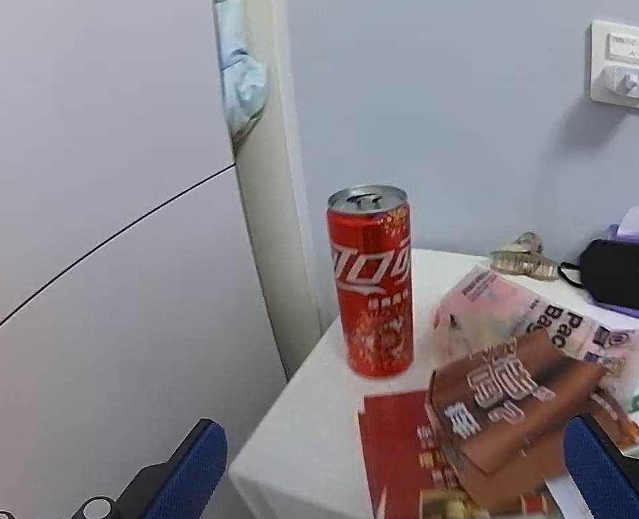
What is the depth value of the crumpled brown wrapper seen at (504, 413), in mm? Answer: Depth: 254 millimeters.
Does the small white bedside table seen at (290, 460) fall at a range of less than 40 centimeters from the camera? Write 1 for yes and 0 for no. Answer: 1
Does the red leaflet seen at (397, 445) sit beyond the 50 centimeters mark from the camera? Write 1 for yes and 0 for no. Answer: 0
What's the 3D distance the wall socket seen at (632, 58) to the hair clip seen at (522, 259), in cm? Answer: The distance is about 25.8 centimeters.
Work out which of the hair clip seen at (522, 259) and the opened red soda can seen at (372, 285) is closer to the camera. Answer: The opened red soda can.
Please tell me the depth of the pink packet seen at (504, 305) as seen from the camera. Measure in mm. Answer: Somewhere near 367 millimeters.
